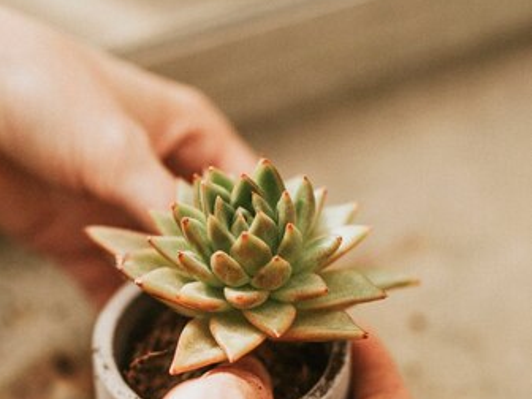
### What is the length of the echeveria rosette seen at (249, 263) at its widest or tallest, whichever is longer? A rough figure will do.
90 mm

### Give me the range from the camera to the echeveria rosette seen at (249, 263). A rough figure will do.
409 mm

